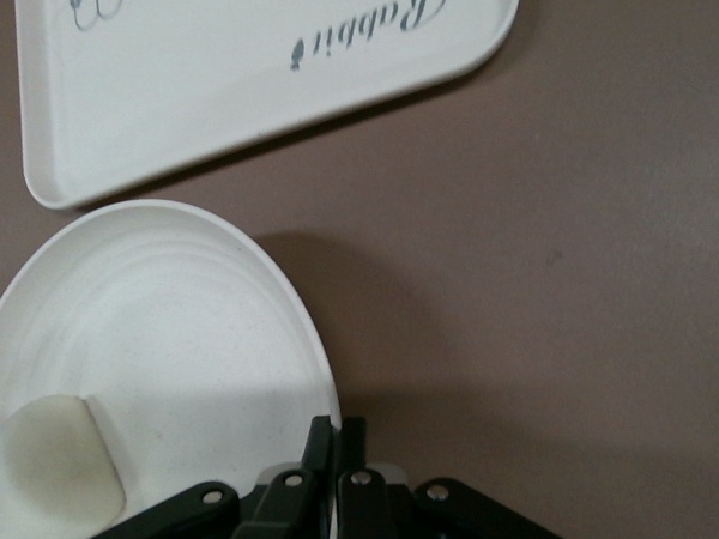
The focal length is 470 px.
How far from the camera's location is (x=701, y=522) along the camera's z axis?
0.158 m

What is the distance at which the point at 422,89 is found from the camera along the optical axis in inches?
8.47

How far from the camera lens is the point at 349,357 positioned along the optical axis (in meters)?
0.212

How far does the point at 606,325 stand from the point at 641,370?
0.80 inches

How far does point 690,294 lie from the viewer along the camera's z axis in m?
0.168

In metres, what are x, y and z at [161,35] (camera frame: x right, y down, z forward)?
(-0.119, -0.141, 0.280)

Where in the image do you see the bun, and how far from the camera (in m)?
(49, 476), 0.194 m

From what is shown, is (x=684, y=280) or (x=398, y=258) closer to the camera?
(x=684, y=280)

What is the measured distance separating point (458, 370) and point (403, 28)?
16.0 centimetres

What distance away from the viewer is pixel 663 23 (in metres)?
0.182

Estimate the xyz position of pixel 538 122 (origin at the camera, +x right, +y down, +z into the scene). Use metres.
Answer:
(0.076, -0.062, 0.195)

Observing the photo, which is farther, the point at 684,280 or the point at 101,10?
the point at 101,10

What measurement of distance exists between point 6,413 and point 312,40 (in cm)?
23.5

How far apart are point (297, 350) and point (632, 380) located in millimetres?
129

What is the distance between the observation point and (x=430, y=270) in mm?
204

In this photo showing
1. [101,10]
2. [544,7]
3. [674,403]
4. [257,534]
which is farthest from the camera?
[101,10]

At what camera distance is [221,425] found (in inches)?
7.79

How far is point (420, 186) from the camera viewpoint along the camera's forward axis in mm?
210
